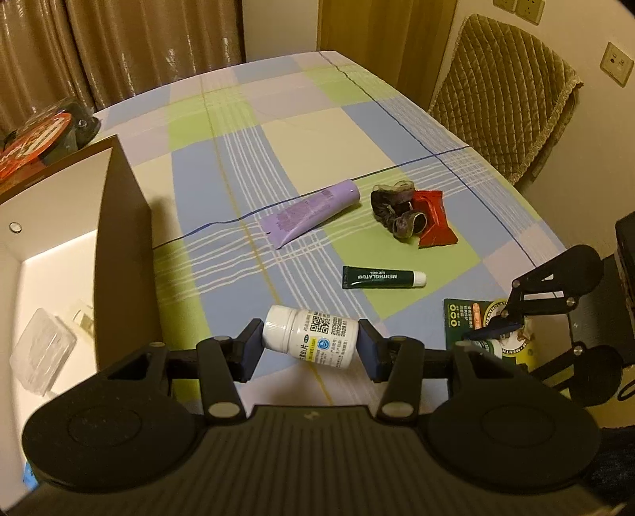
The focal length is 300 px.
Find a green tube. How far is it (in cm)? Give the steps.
Pixel: (353, 276)
Edges: (342, 277), (426, 277)
Span in pixels = 426 - 342 = 84 px
Physical span: about 8.2 cm
Depth = focal length * physical span / span in pixels = 300 * 8.2 / 84 = 29.3 cm
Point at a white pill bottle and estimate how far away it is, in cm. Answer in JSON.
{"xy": [312, 335], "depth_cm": 13.6}
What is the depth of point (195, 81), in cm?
52.8
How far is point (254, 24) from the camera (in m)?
0.967
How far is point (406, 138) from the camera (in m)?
0.423
